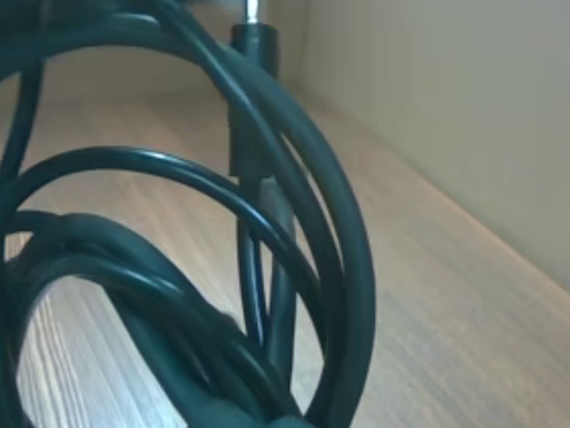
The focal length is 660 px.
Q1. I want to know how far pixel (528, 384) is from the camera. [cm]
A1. approx. 57.4 cm

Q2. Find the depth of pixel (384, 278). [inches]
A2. approx. 27.1 in

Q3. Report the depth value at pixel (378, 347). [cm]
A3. approx. 59.7 cm

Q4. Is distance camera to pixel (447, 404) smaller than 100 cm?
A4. yep

